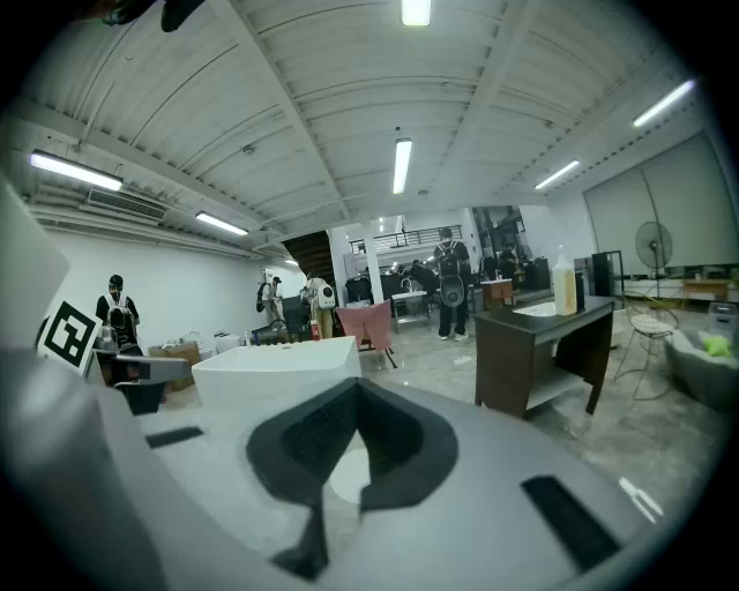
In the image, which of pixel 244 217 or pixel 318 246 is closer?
pixel 244 217

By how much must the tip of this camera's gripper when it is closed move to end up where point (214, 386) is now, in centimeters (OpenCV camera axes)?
(-112.1, 65.2, 90.7)

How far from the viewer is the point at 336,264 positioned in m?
4.10

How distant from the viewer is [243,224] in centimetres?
302.9

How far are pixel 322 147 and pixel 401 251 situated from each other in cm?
361.1

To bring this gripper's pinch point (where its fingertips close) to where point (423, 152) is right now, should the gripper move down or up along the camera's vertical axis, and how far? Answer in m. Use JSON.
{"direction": "up", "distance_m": 2.144}

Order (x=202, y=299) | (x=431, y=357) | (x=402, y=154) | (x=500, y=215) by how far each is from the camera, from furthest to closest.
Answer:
(x=500, y=215)
(x=202, y=299)
(x=431, y=357)
(x=402, y=154)

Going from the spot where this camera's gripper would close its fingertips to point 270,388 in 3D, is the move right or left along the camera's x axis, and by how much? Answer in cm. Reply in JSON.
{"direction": "left", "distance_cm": 58.1}

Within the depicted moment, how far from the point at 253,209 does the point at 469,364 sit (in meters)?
4.09

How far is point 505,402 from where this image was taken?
62.3cm

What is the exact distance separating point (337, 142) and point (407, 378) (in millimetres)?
2863

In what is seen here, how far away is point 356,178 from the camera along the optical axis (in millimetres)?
2542

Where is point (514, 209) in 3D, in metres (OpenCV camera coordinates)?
(5.225, -2.904, 4.394)

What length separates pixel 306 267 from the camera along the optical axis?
4.72m

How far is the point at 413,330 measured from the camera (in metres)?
3.51

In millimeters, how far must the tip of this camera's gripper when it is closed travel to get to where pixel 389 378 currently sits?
1895

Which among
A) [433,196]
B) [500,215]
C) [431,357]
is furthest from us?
[500,215]

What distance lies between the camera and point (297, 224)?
379.8 centimetres

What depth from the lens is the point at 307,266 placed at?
4.71 metres

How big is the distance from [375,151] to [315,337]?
2.49 m

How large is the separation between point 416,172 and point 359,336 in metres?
2.82

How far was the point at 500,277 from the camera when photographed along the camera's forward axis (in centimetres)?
340.1

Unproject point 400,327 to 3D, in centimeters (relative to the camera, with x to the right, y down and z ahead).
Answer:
(89.1, 72.5, 379.8)

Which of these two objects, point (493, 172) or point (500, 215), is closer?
point (493, 172)

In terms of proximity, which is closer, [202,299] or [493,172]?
[493,172]

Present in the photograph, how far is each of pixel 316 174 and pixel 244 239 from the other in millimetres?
2622

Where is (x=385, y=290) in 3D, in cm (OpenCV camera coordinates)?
(55.7, -10.5, 387.5)
